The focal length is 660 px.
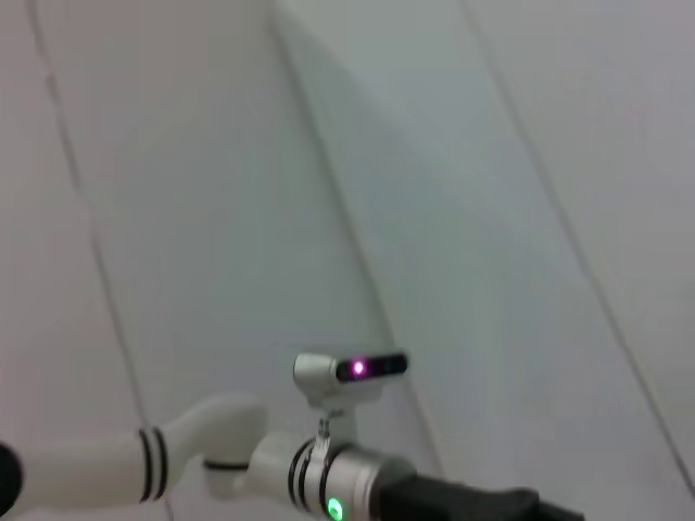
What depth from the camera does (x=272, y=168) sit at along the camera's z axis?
85.7 cm

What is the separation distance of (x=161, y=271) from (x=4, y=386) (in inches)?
8.67

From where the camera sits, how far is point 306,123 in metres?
0.861

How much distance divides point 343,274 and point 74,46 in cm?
45.9

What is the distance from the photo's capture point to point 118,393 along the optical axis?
792mm

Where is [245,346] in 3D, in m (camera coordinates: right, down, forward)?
(-0.134, 0.105, 0.811)

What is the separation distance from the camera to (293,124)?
33.98 inches

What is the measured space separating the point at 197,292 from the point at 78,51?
13.93 inches

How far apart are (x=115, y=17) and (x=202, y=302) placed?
390mm

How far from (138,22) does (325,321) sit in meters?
0.460

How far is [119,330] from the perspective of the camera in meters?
0.807

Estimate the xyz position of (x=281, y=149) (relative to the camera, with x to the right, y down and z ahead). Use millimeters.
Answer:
(-96, -148, 861)

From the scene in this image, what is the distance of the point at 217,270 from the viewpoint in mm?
827

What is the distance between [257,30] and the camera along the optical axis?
0.874 metres

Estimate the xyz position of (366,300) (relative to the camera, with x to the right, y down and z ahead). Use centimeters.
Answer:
(1.5, 4.9, 83.8)

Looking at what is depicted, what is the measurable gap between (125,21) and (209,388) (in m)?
0.487

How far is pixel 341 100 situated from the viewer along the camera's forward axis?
846 mm

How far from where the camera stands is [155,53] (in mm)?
866
